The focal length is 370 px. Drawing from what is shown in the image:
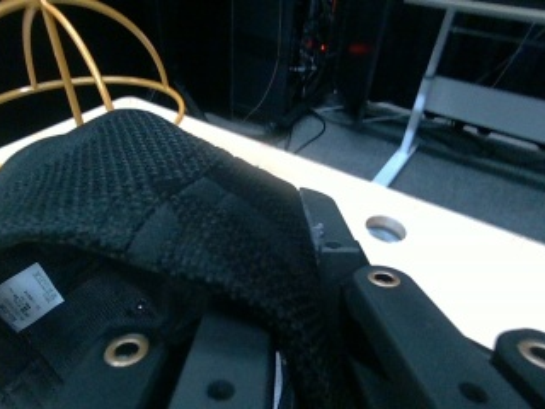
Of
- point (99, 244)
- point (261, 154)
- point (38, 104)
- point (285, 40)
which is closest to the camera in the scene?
point (99, 244)

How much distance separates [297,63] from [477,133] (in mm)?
1056

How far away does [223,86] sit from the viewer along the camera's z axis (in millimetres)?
1784

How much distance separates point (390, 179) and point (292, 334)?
163.5cm

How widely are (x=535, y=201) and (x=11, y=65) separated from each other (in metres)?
2.044

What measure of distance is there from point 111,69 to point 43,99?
0.306 m

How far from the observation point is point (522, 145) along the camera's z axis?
196.8 centimetres

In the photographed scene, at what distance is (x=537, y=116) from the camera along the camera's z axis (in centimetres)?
146.2

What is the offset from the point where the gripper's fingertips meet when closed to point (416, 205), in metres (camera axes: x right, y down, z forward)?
(0.191, -0.005, 0.398)

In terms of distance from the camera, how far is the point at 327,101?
2.195 m

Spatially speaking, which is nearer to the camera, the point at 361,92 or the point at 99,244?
the point at 99,244

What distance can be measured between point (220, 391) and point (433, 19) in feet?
6.879

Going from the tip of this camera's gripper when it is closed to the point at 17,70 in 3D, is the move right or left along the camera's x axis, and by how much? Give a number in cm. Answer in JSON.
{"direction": "left", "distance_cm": 83.1}

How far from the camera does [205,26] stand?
1.630 meters

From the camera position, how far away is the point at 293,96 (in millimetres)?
1851

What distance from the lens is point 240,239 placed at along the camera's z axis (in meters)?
0.070

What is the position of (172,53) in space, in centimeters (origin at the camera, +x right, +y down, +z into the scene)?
(-43.2, -65.3, 158.0)

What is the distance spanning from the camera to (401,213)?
49.3 centimetres

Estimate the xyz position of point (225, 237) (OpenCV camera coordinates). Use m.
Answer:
(-0.009, 0.006, 0.068)

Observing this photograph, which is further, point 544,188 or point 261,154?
point 544,188

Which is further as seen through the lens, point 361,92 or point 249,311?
point 361,92

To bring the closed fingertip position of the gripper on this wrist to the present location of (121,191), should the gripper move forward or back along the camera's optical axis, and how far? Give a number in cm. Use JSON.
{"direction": "back", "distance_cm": 4.4}

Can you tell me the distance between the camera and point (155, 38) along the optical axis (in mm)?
1486

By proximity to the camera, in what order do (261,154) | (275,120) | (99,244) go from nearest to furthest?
(99,244) < (261,154) < (275,120)

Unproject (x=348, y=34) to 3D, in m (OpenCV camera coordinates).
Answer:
(0.383, -0.862, 1.892)

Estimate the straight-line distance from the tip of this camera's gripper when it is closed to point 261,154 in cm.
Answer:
48.3
